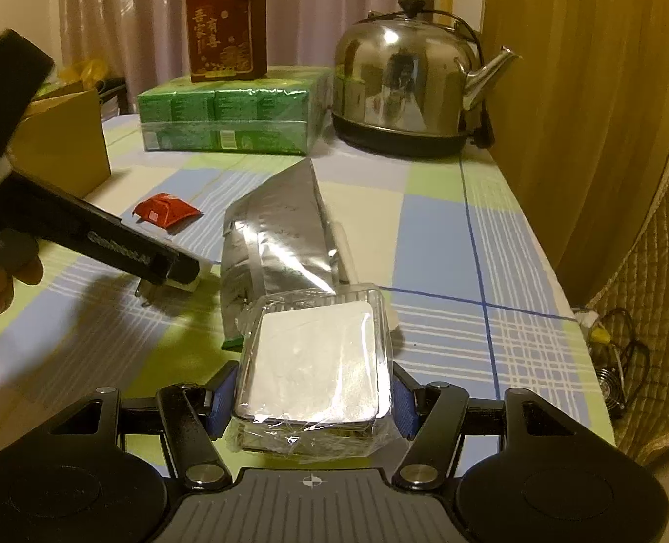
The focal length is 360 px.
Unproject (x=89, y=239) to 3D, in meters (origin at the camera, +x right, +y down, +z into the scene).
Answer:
(-0.123, -0.017, 0.154)

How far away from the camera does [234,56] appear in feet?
1.474

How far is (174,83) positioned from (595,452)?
0.637 m

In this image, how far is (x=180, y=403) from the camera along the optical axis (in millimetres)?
82

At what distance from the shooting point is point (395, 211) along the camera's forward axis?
0.378m

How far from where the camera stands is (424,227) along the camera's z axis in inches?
13.99

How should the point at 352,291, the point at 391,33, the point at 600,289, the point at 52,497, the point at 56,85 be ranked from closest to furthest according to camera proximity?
the point at 52,497 < the point at 352,291 < the point at 391,33 < the point at 600,289 < the point at 56,85

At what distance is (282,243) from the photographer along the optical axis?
23.8 centimetres

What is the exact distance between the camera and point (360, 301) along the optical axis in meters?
0.146

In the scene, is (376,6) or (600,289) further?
(376,6)

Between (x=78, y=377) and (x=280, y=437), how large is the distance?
167 millimetres

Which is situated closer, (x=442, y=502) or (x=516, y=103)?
(x=442, y=502)

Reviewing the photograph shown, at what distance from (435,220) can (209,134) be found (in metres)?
0.330

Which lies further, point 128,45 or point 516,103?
point 128,45

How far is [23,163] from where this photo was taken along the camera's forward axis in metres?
0.262

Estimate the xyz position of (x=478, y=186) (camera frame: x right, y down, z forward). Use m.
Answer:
(0.192, -0.113, 0.450)

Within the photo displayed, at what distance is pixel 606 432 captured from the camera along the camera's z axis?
176 millimetres

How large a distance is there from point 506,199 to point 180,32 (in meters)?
1.500

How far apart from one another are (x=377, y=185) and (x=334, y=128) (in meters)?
0.183

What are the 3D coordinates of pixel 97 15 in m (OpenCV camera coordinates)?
(-1.151, -1.305, 1.191)

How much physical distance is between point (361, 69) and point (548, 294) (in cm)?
39.4

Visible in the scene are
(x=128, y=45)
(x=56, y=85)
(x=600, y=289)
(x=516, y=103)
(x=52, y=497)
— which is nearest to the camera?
(x=52, y=497)

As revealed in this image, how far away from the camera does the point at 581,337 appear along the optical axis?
0.814 feet
